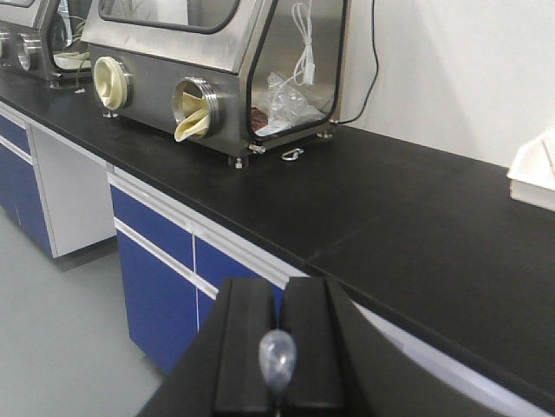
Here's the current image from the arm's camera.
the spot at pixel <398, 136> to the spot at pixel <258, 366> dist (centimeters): 129.8
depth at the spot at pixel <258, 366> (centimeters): 8.4
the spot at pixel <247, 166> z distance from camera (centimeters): 105.2
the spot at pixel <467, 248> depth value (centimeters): 75.3
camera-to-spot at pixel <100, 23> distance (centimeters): 123.1
